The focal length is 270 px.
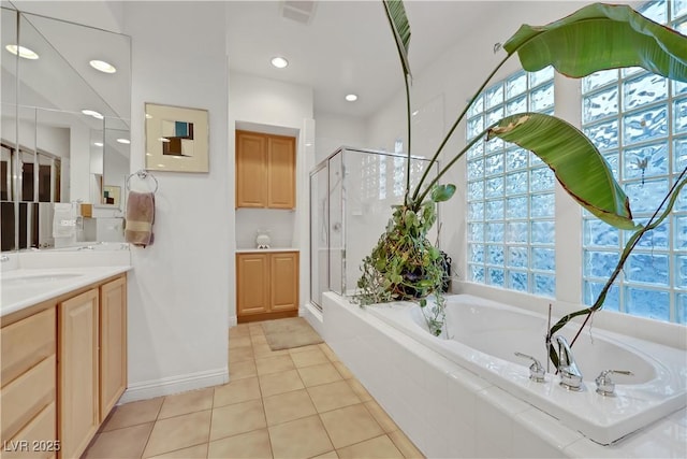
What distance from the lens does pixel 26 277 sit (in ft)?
4.34

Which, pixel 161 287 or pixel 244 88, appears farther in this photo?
pixel 244 88

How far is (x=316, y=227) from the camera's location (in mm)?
3227

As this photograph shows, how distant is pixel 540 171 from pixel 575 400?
1497 mm

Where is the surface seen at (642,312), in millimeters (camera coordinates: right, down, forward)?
(1557, 430, 1422)

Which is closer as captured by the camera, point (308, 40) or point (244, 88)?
point (308, 40)

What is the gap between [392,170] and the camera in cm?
288

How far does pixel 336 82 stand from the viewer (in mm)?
3189

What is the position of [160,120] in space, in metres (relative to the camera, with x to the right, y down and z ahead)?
(-1.19, -0.71, 1.78)

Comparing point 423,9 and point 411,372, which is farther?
point 423,9

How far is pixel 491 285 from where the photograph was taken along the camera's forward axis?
87.3 inches

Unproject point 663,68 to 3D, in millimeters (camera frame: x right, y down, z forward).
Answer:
(988, -496, 842)

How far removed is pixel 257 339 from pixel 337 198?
62.9 inches

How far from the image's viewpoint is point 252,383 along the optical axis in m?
1.91

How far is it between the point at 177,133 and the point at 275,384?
181 cm

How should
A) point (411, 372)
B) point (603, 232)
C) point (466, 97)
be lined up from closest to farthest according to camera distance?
point (411, 372) < point (603, 232) < point (466, 97)

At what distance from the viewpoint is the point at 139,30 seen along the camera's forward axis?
174cm

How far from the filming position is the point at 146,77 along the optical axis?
176cm

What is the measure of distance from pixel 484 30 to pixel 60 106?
2.98 m

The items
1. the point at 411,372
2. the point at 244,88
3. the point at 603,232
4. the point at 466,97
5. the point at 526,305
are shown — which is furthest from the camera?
the point at 244,88

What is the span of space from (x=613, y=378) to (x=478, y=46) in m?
2.44

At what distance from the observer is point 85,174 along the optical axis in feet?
5.48

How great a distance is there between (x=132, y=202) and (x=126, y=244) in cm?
32
